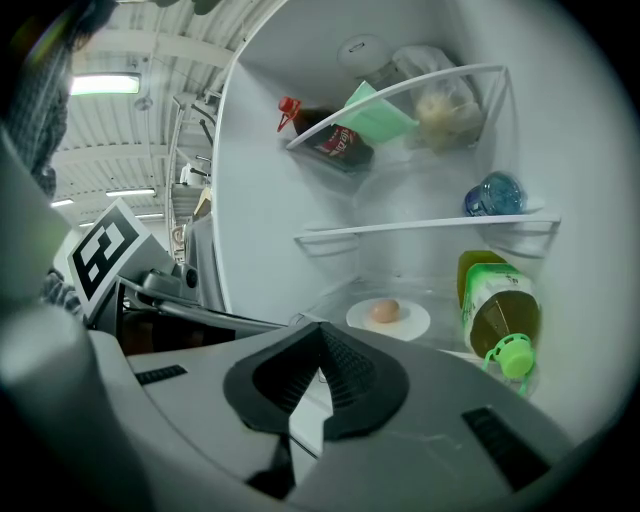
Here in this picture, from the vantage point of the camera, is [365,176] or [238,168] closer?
[238,168]

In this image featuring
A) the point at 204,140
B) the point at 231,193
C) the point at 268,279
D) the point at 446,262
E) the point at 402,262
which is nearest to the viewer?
the point at 231,193

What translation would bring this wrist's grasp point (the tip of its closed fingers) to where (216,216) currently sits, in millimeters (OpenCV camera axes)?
(-151, -108, 93)

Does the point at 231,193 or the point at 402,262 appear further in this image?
the point at 402,262

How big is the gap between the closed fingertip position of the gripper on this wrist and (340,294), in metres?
0.332

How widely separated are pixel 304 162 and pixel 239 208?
199 millimetres

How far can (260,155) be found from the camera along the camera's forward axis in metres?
0.246

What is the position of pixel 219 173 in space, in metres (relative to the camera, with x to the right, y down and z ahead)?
(-0.160, -0.124, 0.196)

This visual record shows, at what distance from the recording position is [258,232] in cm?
25.2

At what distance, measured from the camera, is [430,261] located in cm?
37.4

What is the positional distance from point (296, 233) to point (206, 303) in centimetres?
58.5

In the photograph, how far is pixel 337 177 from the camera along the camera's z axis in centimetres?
43.2

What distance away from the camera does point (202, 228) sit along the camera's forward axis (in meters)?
0.526

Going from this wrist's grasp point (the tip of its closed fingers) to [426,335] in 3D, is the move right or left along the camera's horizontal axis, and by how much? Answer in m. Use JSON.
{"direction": "right", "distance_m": 0.193}

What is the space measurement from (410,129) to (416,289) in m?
0.406

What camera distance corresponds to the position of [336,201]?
16.77 inches

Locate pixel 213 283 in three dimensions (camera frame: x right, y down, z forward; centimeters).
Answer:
(-40.9, 11.8, 50.1)

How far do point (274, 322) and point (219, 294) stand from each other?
1.181ft

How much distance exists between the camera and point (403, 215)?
408mm

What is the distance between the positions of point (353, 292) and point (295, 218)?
0.281m

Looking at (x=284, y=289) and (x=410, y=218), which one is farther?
(x=410, y=218)

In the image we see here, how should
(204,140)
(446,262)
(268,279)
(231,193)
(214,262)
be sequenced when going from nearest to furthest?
1. (231,193)
2. (268,279)
3. (446,262)
4. (214,262)
5. (204,140)

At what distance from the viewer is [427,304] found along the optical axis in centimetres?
34.4

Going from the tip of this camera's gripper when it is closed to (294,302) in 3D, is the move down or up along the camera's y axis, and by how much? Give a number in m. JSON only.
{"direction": "down", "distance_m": 0.053}

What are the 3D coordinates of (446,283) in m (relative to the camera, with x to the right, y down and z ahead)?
(0.345, 0.085, 0.343)

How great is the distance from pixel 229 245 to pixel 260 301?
4.35 inches

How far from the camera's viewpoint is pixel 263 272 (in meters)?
0.259
